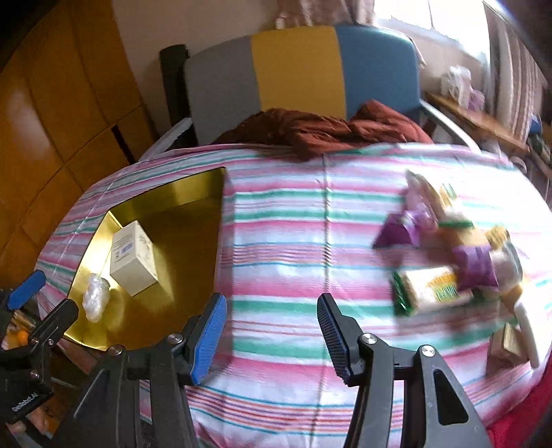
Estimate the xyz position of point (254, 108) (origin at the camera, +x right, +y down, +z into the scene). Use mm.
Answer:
(-82, -646, 901)

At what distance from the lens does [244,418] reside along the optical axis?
14.7cm

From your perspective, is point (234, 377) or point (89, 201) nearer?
point (234, 377)

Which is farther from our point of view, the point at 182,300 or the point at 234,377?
the point at 182,300

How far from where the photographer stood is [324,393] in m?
0.154

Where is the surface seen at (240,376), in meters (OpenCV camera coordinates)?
(-0.029, 0.130, 0.175)

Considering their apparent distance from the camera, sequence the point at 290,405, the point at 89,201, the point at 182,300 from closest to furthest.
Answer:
the point at 290,405 < the point at 182,300 < the point at 89,201

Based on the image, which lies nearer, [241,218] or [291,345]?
[291,345]

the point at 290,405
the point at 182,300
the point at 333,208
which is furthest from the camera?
the point at 333,208

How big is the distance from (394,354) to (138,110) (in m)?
1.456

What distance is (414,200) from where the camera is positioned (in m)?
0.261

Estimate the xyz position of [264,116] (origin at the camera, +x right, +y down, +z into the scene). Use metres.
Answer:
(-0.016, -0.282, 0.430)

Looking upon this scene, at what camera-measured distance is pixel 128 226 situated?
0.871ft

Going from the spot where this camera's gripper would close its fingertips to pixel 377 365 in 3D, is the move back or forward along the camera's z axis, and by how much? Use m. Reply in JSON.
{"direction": "back", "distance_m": 0.071}

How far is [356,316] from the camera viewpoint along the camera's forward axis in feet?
0.648

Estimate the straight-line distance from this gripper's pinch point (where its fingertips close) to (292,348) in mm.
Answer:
91

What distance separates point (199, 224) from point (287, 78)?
2.776ft

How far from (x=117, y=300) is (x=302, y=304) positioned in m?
0.265

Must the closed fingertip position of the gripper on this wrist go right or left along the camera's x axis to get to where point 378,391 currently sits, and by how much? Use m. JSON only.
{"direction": "right", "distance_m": 0.032}

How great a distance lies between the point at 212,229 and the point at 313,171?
0.203 metres

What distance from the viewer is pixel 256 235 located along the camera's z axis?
284 millimetres

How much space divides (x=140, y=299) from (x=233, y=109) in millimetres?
1020

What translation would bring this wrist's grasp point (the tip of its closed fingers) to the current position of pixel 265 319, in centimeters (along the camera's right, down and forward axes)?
(-0.8, 4.4, 8.1)

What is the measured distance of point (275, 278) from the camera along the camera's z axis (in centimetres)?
24.0

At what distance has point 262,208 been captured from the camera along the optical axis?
31.8 cm

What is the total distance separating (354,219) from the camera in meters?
0.279

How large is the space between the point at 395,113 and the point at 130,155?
53.98 inches
